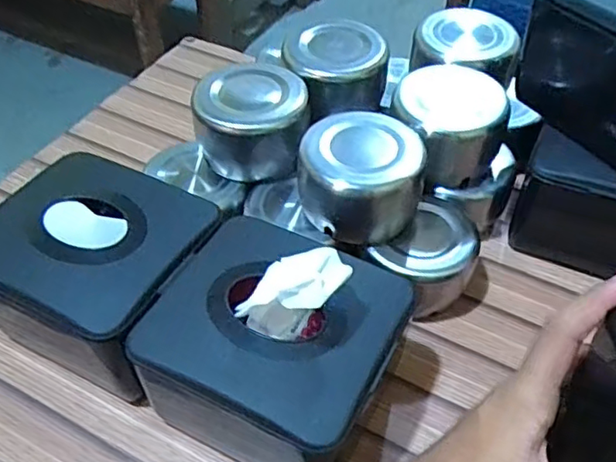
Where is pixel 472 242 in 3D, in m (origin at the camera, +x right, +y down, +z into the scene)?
(0.112, 0.008, 0.409)

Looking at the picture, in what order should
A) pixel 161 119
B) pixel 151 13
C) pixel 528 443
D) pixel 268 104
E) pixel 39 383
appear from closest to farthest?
pixel 528 443
pixel 39 383
pixel 268 104
pixel 161 119
pixel 151 13

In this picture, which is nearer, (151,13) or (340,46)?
(340,46)

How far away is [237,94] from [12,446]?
0.27m

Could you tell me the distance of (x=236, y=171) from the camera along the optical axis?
44.9cm

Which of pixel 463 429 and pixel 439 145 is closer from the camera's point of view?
pixel 463 429

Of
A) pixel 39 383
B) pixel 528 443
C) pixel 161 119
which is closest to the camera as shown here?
pixel 528 443

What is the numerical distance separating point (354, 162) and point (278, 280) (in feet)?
0.44

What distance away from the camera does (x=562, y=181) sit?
0.41 metres

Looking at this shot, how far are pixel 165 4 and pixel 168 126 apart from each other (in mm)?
1094

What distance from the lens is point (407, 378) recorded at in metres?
0.39

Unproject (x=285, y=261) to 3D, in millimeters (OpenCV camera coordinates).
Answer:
(-11, 16, 301)

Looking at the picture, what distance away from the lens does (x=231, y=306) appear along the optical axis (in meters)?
0.32

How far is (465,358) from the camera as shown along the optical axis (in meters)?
0.41

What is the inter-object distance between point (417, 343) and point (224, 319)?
0.492 ft

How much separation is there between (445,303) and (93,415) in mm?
242

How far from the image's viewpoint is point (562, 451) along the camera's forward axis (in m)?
0.33

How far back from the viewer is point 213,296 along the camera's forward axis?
32.7cm

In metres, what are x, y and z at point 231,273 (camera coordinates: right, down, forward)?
(-0.042, 0.024, 0.337)

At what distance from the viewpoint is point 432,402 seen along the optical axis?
0.38 meters

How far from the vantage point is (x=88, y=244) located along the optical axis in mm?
349

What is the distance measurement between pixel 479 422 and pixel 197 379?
0.14 metres

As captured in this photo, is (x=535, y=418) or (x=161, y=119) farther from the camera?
(x=161, y=119)
